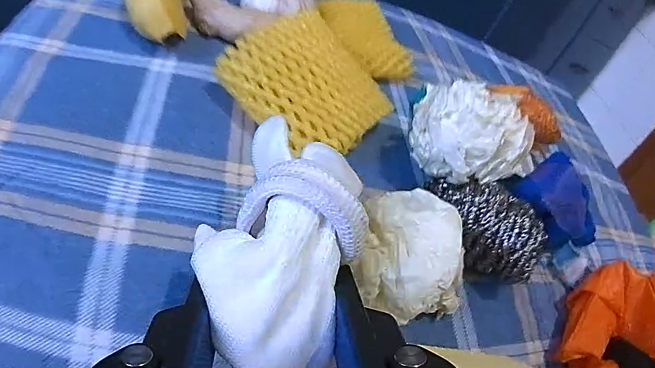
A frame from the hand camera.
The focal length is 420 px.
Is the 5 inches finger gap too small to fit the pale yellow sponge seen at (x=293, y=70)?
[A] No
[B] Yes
[A] No
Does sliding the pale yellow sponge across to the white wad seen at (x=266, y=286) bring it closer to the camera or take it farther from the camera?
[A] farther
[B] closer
[B] closer
